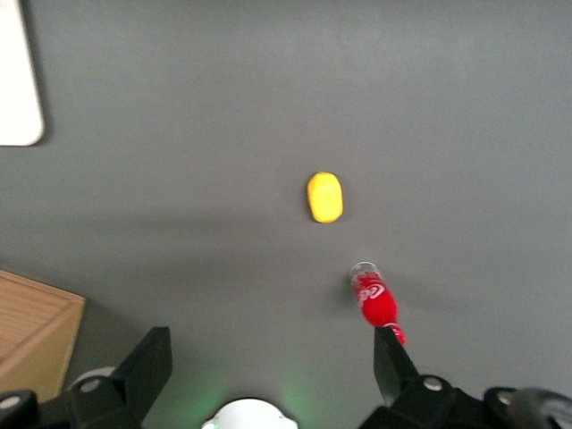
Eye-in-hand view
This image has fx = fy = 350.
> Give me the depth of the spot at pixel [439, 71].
The spot at pixel [439, 71] sits about 0.516 metres away.
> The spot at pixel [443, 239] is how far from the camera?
0.595 metres from the camera.
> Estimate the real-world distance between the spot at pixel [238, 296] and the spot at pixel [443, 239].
They're about 0.372 metres apart.
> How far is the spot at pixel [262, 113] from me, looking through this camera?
I'd estimate 0.524 metres.
